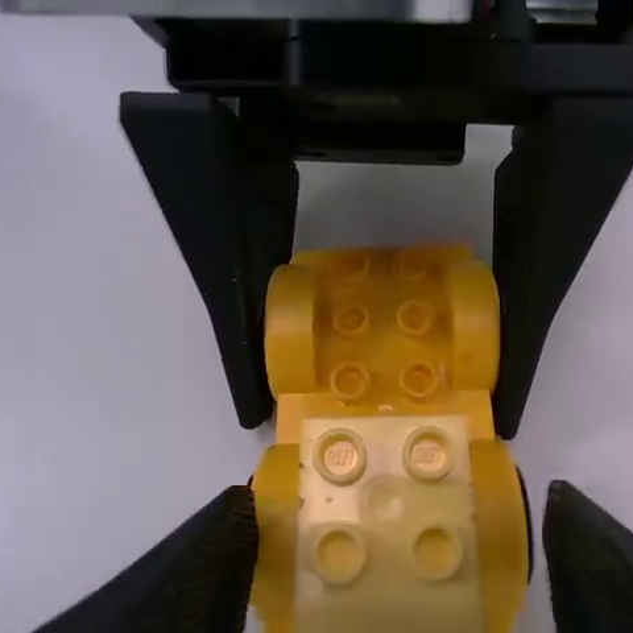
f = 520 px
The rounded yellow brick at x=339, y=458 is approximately 1.0 cm in width.
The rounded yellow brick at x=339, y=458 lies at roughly 10.4 cm from the camera.
